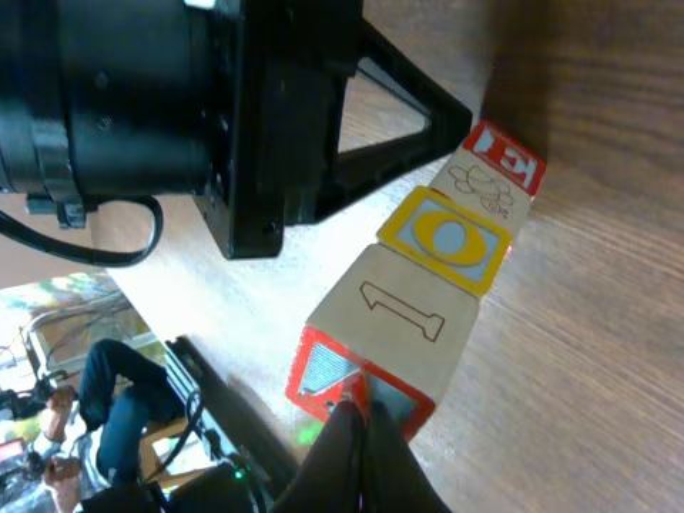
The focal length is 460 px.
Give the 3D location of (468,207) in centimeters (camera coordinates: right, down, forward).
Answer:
(3.9, -1.5, 13.9)

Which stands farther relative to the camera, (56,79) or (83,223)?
(83,223)

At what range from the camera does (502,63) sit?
6.78 inches

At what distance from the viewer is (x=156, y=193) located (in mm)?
129

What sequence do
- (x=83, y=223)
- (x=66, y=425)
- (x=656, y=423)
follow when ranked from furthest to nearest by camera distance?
(x=66, y=425), (x=656, y=423), (x=83, y=223)

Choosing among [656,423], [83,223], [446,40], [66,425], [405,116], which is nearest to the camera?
[83,223]

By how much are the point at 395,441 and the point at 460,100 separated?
0.508 ft

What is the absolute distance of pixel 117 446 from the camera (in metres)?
1.457

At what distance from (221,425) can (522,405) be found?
1.043 feet

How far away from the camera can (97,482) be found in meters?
1.450

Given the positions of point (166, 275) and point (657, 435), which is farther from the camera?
point (166, 275)

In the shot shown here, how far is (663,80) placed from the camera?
0.135m

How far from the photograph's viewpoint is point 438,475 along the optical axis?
0.255 m

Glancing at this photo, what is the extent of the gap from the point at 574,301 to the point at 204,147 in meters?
0.142

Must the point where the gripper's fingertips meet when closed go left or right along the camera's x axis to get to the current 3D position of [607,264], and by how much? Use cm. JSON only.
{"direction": "right", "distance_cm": 9.0}

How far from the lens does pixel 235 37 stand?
9.6 cm

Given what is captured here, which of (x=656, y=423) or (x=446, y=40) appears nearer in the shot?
(x=656, y=423)

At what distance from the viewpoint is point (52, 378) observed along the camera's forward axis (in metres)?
1.847

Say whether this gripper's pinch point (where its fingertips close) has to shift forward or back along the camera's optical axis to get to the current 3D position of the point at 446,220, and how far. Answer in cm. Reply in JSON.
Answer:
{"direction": "forward", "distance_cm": 3.7}

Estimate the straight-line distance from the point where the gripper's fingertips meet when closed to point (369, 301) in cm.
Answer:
2.8

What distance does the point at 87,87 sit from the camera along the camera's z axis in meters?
0.105

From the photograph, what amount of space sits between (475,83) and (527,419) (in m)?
0.146

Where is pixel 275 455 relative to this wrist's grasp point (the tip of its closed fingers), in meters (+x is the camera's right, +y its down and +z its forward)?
(-0.062, 0.143, 0.320)

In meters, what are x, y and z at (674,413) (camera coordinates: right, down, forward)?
(0.115, 0.054, 0.154)

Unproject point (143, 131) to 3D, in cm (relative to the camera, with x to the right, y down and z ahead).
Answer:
(-4.8, -3.0, 11.4)

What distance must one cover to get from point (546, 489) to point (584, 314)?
0.289 feet

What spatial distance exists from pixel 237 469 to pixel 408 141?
34.4 centimetres
